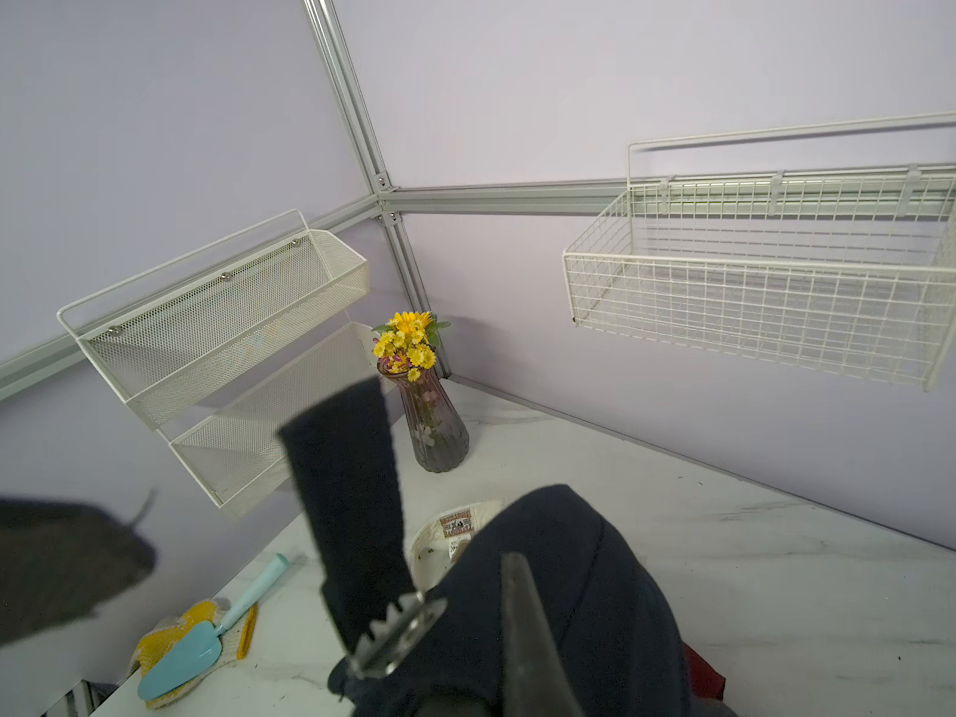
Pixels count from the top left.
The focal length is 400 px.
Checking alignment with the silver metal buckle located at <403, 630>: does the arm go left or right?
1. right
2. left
2. left

